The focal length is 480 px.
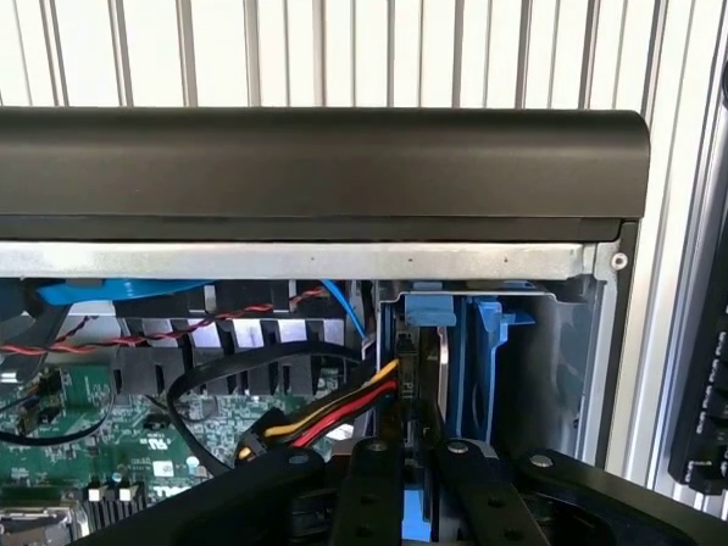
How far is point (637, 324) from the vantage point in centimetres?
32.9

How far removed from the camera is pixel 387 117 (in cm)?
13.7

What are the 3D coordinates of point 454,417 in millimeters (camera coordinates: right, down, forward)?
(40, 64, 211)

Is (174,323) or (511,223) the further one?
(174,323)

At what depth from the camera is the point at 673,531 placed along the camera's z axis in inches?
2.97

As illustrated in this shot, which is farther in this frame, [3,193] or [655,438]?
[655,438]

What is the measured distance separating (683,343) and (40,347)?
1.229ft

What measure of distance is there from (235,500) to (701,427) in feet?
1.14

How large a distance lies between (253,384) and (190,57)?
0.665ft

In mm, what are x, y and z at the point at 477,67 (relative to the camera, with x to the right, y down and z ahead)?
(70, -126, 294)

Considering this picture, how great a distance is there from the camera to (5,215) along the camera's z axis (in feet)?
0.45

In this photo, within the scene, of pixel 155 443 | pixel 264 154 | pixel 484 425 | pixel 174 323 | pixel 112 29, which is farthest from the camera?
pixel 155 443

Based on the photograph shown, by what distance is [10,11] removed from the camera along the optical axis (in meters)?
0.29

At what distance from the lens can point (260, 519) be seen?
0.293ft

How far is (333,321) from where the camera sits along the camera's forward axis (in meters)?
0.22

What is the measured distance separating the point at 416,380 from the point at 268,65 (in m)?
0.22

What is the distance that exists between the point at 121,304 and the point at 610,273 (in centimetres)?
19.9

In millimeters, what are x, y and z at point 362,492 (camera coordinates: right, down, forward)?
(0, 39, 85)

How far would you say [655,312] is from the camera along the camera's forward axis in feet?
1.07

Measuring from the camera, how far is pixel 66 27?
0.951ft

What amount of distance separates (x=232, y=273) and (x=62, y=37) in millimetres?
251

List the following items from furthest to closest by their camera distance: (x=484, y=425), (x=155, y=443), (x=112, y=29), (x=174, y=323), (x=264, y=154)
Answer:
1. (x=155, y=443)
2. (x=112, y=29)
3. (x=174, y=323)
4. (x=484, y=425)
5. (x=264, y=154)

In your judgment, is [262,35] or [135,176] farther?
[262,35]
